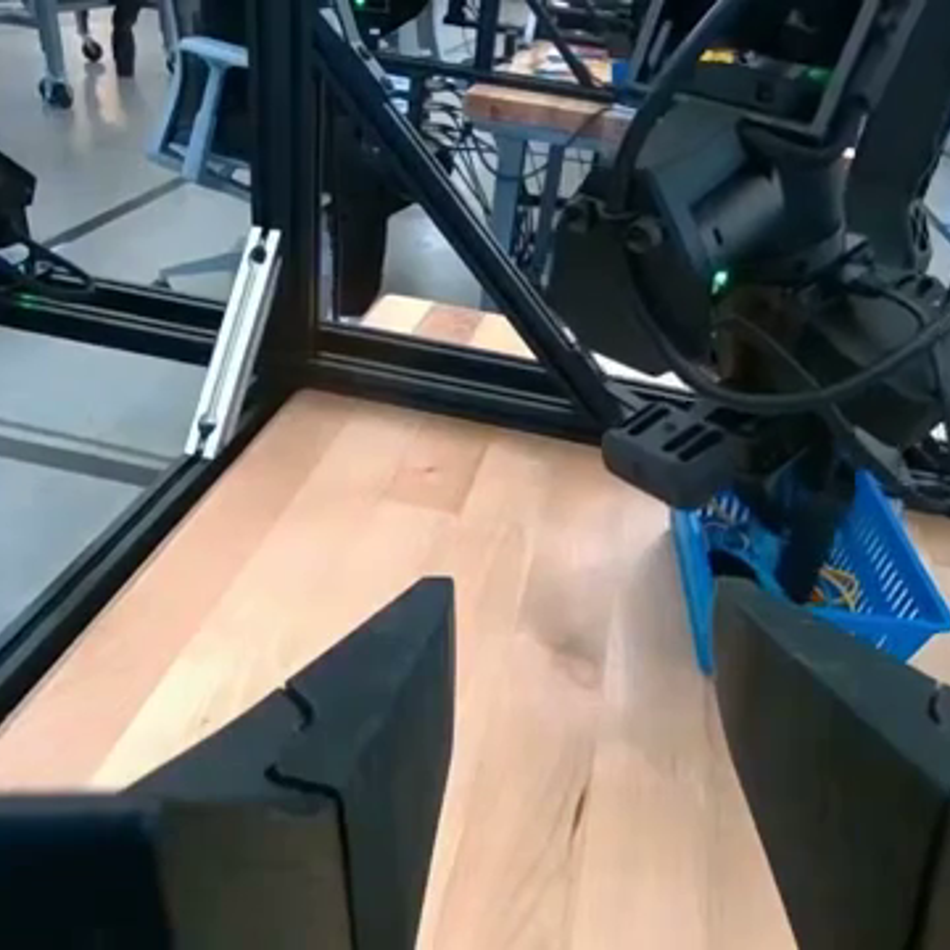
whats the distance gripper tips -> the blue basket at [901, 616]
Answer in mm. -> approximately 355 mm
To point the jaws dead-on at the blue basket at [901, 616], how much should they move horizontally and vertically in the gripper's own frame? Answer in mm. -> right 176 mm, down 156 mm
